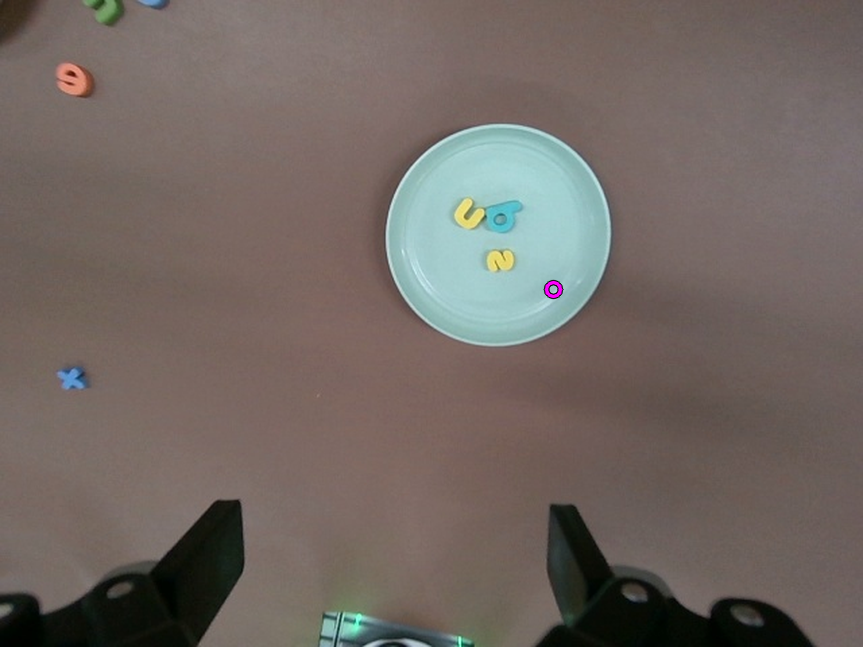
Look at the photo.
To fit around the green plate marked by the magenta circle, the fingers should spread 200 mm.
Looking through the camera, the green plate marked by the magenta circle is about 492 mm away.
